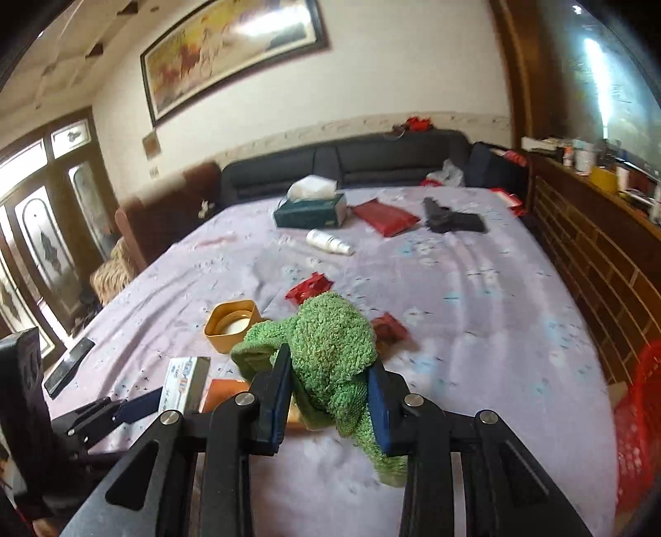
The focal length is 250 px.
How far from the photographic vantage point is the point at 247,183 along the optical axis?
5.610ft

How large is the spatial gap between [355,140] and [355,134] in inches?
6.53

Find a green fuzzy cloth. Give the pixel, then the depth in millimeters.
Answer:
(331, 351), 111 millimeters

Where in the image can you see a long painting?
(231, 54)

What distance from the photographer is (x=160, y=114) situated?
1707 millimetres

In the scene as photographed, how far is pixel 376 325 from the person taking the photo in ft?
0.771

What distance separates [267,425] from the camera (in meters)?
0.066

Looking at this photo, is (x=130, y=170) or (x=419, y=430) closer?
(x=419, y=430)

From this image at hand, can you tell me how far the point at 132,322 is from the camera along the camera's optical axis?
0.376 metres

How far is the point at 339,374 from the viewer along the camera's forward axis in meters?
0.105

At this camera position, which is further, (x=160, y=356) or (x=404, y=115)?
(x=404, y=115)

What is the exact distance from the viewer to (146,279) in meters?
0.520

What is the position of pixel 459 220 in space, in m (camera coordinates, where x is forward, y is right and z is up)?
(0.409, 0.245, 0.118)

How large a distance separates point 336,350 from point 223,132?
7.516 ft

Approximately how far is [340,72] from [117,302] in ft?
5.895

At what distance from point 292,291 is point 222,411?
0.895 feet

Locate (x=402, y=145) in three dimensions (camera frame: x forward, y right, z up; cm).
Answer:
(129.1, 45.5, 82.8)

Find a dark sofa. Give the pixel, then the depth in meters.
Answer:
(372, 159), 1.377 meters

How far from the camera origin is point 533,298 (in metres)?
0.243

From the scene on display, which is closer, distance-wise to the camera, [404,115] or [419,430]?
[419,430]
